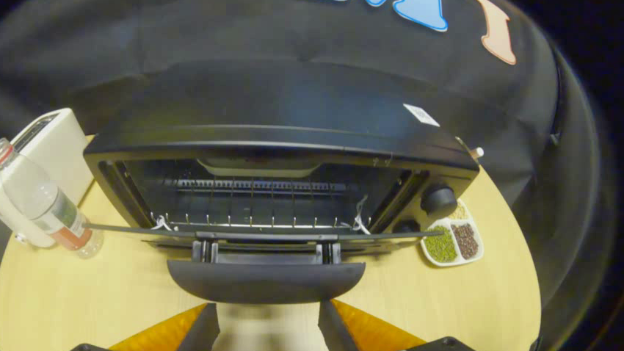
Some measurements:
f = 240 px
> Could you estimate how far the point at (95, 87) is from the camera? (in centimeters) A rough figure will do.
33 centimeters.
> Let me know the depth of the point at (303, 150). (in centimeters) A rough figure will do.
14 centimeters.
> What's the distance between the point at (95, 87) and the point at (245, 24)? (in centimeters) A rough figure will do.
37 centimeters.
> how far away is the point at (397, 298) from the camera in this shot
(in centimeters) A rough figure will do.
25 centimeters.
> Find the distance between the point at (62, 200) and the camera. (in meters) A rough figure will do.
0.16 meters.
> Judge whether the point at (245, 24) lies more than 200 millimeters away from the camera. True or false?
True.
